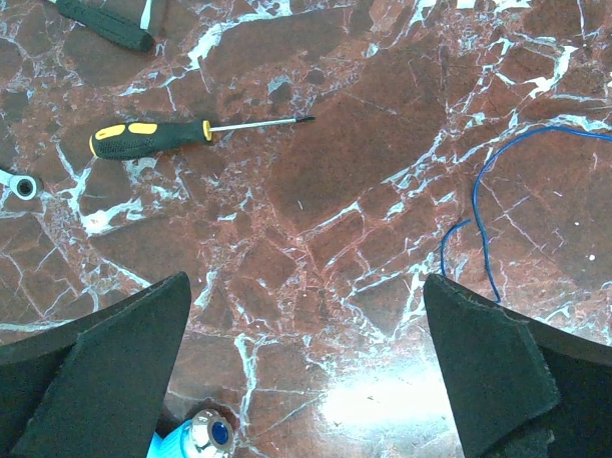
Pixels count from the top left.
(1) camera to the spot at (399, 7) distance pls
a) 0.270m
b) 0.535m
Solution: a
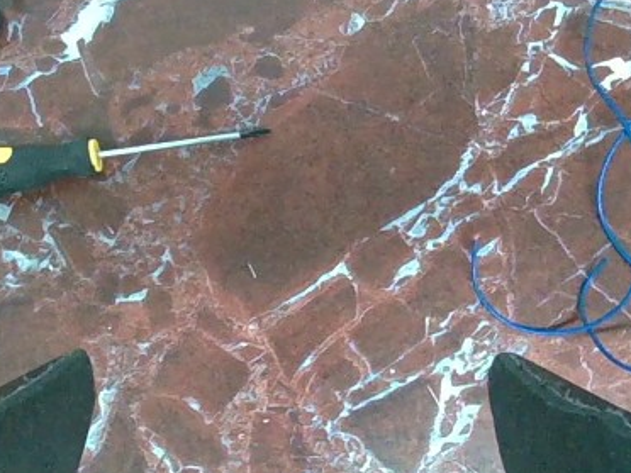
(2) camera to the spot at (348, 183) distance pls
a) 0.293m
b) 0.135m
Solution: a
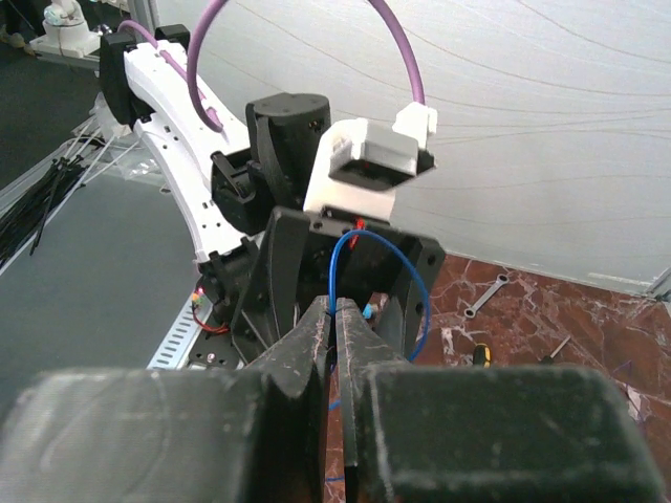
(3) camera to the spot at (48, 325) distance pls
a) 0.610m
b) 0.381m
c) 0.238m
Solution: a
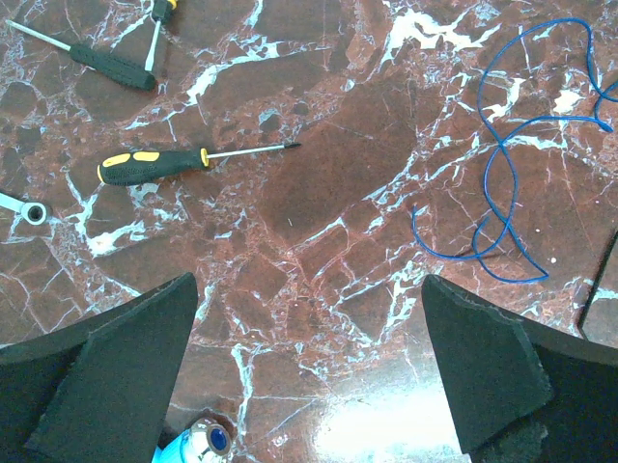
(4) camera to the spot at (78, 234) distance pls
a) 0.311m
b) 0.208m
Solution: a
